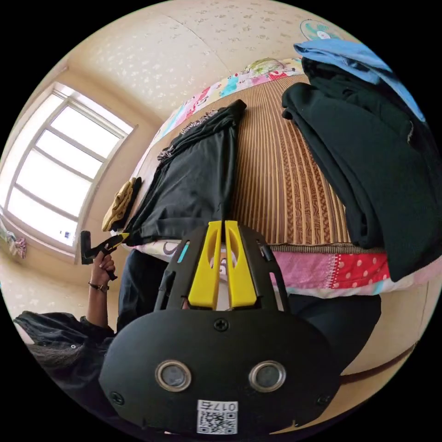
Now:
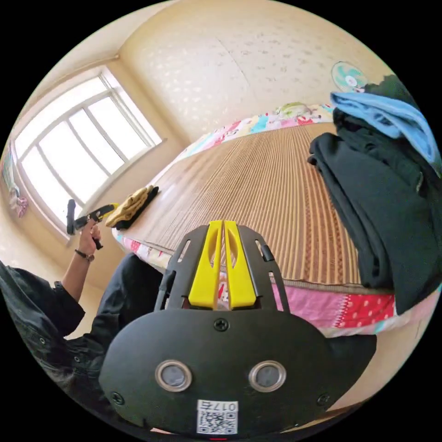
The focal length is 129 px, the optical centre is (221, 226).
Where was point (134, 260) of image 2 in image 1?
[136, 254]
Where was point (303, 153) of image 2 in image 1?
[278, 108]
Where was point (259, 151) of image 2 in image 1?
hidden
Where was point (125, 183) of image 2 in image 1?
[109, 183]
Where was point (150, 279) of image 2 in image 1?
[156, 266]
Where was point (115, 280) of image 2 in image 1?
[126, 278]
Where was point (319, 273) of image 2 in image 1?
[303, 234]
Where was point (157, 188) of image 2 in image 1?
[139, 178]
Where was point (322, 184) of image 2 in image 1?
[301, 138]
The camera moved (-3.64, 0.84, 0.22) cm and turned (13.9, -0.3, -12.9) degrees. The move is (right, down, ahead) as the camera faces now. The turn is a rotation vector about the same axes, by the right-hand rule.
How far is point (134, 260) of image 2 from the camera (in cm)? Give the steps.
Match in image 1: (136, 254)
Lens distortion: too large to triangulate
Depth ≈ 46.7 cm
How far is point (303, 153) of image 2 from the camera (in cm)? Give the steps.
Match in image 1: (278, 108)
Lens distortion: too large to triangulate
Depth ≈ 37.8 cm
